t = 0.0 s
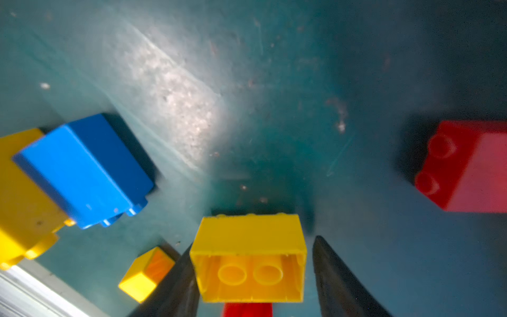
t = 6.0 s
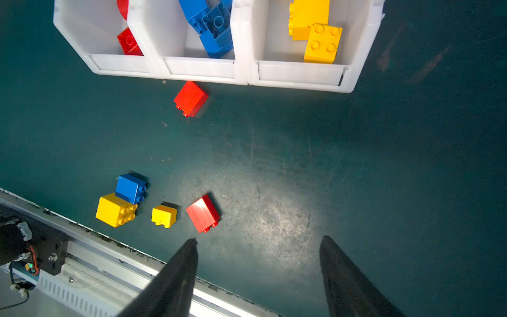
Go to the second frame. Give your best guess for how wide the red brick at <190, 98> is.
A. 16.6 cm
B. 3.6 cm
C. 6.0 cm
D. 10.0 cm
B
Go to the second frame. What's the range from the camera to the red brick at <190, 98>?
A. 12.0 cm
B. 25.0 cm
B
